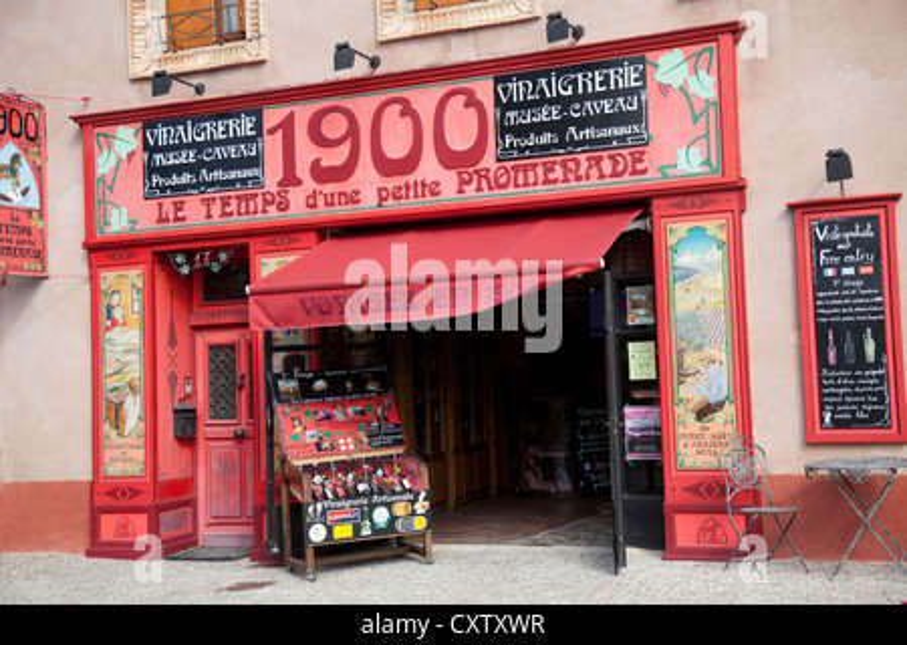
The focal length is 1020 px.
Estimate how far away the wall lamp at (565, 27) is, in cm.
828.1
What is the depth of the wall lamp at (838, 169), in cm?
740.2
